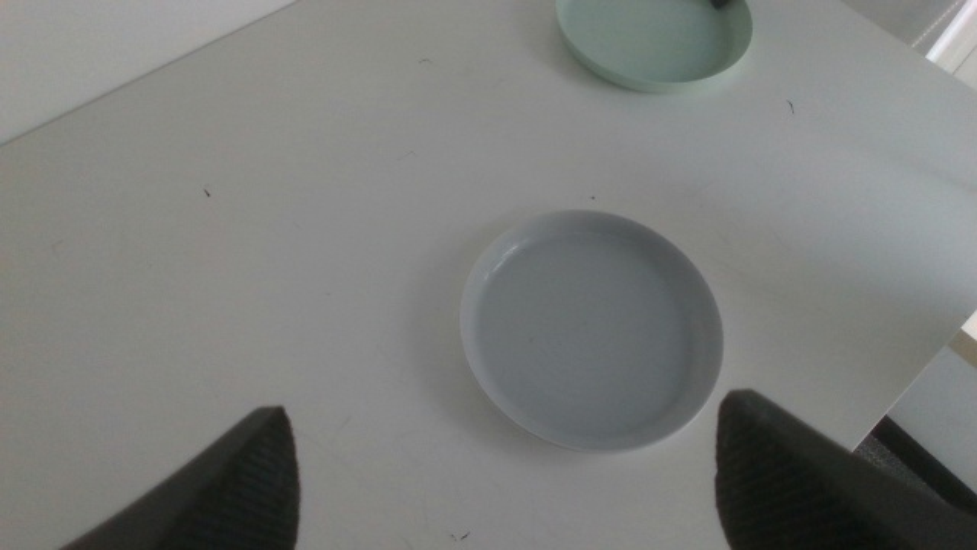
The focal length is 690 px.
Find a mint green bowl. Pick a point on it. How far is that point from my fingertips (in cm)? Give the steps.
Where the fingertips would meet: pixel (517, 444), depth ≈ 11.9 cm
Mint green bowl: pixel (657, 45), depth ≈ 67.8 cm
Ahead = object depth - fingertip depth = 67.8 - 11.9 = 55.9 cm
Right of the fingertips ≈ 15.4 cm
Down from the fingertips ≈ -25.7 cm
Total distance = √(ahead² + right² + down²) = √(55.9² + 15.4² + (-25.7)²) = 63.4 cm
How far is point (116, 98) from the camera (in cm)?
60.6
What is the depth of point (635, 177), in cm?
59.3
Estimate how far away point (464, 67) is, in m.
0.655
